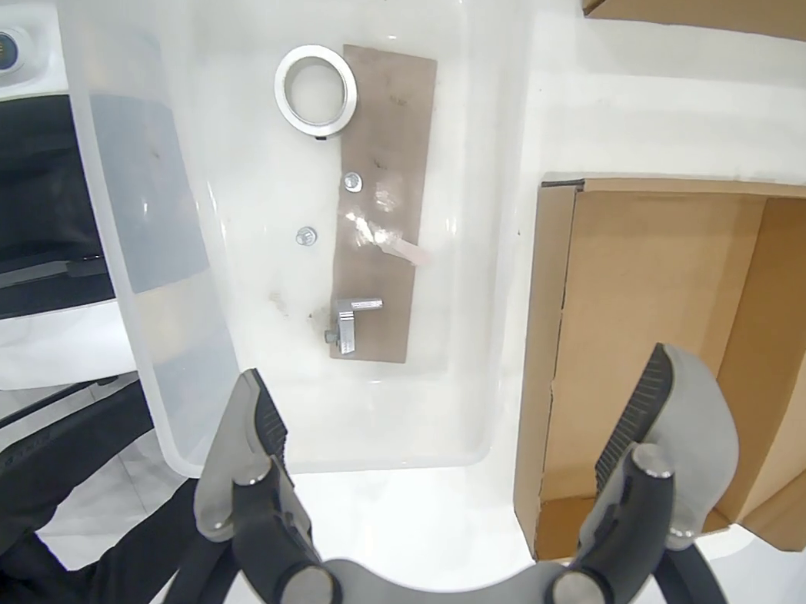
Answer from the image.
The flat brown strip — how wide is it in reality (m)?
0.06 meters.
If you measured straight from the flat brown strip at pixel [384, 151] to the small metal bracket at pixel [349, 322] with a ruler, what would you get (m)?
0.12 meters.
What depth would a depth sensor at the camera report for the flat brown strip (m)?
0.25 meters.
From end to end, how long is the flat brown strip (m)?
0.22 meters.
